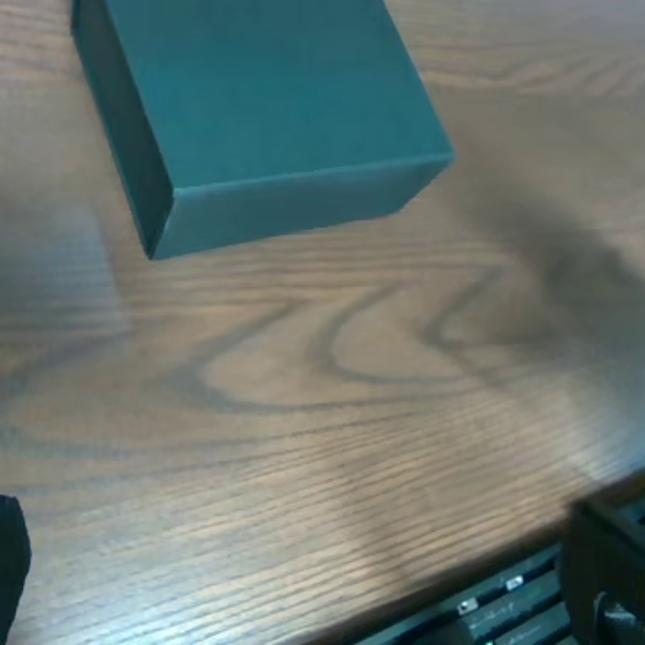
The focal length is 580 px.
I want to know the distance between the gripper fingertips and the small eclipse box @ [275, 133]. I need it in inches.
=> 11.0 inches
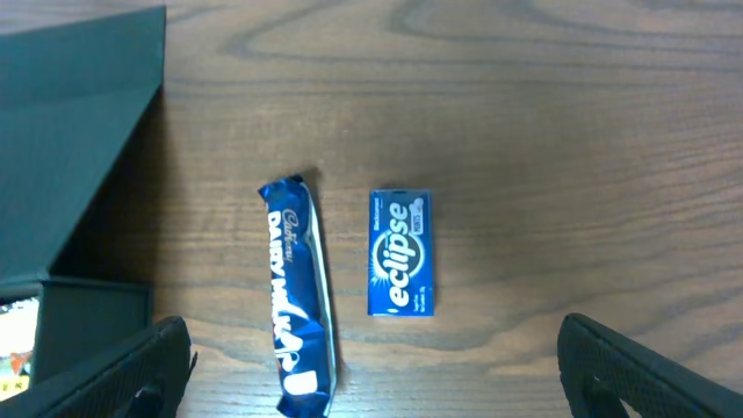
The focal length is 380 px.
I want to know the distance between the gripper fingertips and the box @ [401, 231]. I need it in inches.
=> 5.5 inches
